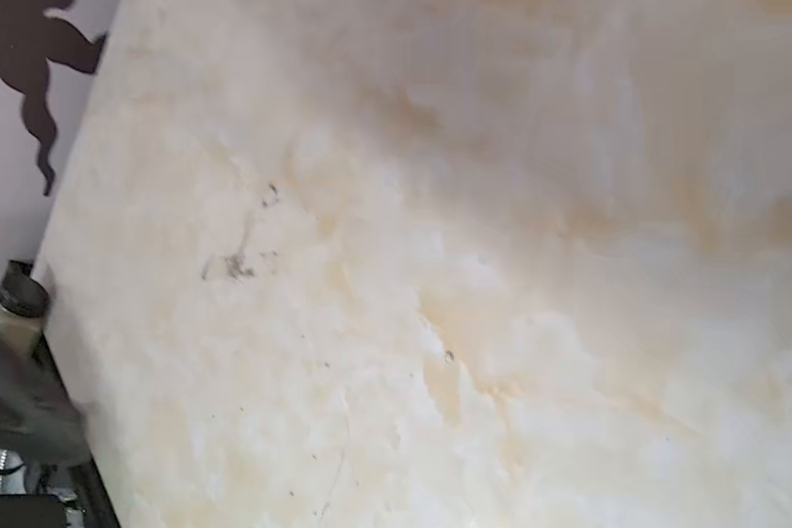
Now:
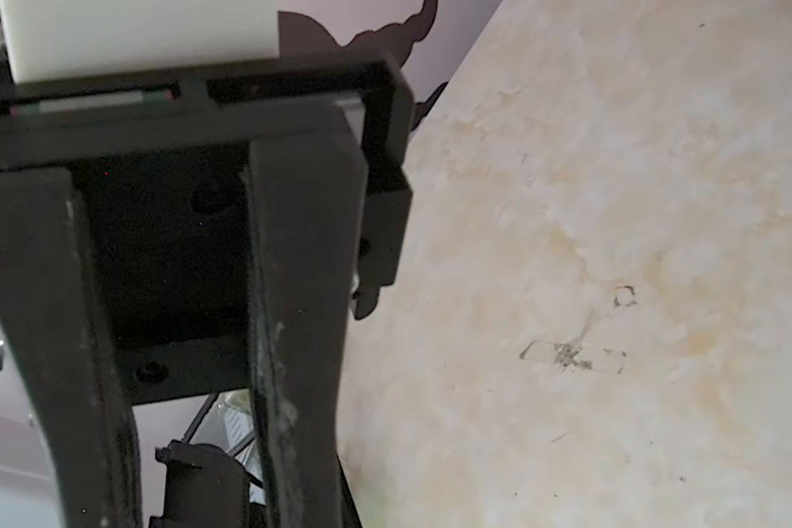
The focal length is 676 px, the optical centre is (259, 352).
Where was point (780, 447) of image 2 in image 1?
[389, 313]
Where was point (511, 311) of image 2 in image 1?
[191, 233]
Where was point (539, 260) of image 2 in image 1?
[205, 176]
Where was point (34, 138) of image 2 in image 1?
moved
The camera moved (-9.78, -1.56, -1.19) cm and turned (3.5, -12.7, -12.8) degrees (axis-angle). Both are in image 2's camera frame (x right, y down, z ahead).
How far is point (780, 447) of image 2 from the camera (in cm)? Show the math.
In image 1: (389, 313)
Lens distortion: small
Corrected for the turn = (389, 313) rotated by (-3.5, 12.7, 12.8) degrees = (554, 402)
Shift in x = 554 - 780 = -226 px
Pixels from centre = 554 - 259 = 295 px
Depth = (focal length * move right - pixels from centre * move ahead) / shift = (676 * (-9.78) - 295 * (-1.19)) / (-226) = (-6611.28 - (-351.05)) / (-226) = -6260.23 / (-226) = 27.7 cm
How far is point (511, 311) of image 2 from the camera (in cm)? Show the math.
In image 1: (191, 233)
Lens distortion: small, but non-square pixels can throw off triangulation
Estimated depth ~ 43.3 cm
